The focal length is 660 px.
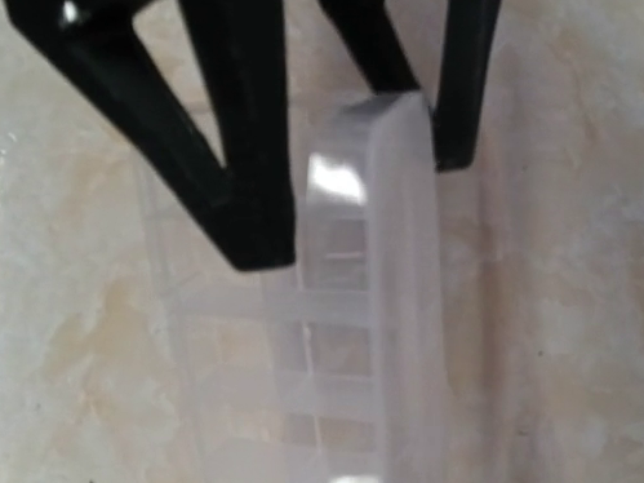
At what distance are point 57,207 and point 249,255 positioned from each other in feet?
0.540

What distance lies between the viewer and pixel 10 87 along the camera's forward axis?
280mm

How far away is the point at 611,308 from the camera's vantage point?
0.974 ft

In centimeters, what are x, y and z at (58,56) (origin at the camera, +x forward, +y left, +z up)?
(12.9, 5.5, 3.8)

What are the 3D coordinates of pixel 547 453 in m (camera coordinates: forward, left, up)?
(0.270, -0.098, -0.093)

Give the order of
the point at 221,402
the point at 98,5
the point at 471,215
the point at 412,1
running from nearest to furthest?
the point at 98,5, the point at 221,402, the point at 471,215, the point at 412,1

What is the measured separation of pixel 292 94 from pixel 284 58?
190 millimetres

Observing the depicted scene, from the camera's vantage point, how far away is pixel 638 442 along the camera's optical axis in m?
0.279

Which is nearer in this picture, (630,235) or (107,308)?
(107,308)

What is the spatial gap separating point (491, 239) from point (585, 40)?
0.141 meters

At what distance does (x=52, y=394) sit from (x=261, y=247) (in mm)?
158

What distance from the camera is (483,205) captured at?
301mm

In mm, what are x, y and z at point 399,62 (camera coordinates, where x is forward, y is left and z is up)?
(200, -24, 56)

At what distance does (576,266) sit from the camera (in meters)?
0.300

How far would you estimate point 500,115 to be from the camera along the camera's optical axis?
319 mm

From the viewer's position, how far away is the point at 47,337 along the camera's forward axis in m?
0.250

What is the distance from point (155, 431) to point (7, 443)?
58 mm

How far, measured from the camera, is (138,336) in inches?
10.12

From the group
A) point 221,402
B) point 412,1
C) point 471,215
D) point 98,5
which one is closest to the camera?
point 98,5

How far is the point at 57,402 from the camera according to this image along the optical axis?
0.244m

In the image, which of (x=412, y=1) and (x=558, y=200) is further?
(x=412, y=1)

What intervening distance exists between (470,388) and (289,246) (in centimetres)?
16.9

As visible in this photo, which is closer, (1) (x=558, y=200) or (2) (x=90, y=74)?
(2) (x=90, y=74)
